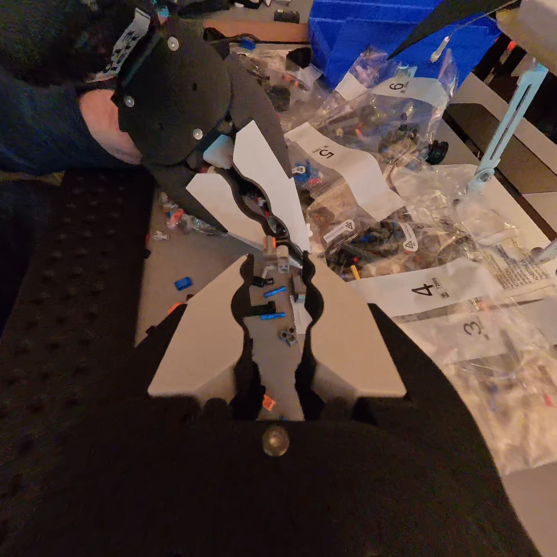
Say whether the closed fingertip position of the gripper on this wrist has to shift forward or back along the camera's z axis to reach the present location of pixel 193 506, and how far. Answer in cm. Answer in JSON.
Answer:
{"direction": "back", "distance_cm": 11.2}

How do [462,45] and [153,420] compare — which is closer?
[153,420]

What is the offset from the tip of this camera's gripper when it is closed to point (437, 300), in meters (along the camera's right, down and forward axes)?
(0.146, 0.036, 0.062)

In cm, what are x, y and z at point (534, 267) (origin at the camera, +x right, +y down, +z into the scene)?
(26.4, -1.1, 24.1)

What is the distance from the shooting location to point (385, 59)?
39.7cm

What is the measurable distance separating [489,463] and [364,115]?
443mm

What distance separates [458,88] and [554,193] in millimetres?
318

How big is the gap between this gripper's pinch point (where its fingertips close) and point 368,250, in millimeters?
127

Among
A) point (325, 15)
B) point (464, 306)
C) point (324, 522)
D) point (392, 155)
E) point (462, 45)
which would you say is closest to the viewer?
point (324, 522)

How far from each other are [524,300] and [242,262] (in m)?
0.292

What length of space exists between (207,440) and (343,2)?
0.755 meters

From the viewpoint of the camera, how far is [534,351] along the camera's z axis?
18.5 centimetres

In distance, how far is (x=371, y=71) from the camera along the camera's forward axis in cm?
40.1

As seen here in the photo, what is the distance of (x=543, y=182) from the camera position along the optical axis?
0.364 meters

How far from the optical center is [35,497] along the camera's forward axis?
141 mm

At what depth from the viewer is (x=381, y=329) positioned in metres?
0.082

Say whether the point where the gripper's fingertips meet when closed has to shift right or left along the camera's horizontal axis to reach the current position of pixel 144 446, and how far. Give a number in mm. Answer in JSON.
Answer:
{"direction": "left", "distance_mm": 28}

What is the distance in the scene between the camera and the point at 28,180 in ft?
1.213

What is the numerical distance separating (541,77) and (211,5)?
63.5 cm

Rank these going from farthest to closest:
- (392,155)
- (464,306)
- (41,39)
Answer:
1. (392,155)
2. (464,306)
3. (41,39)

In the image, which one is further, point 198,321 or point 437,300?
point 437,300

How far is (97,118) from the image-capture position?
21.3cm

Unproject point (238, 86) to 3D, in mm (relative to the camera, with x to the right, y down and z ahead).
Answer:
(-23, -112, 136)

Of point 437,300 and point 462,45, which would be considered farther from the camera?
point 462,45

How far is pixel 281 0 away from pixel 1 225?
30.90 inches

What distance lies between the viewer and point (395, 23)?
367 mm

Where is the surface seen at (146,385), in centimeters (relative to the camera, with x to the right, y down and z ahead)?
(-3.6, 2.9, 6.4)
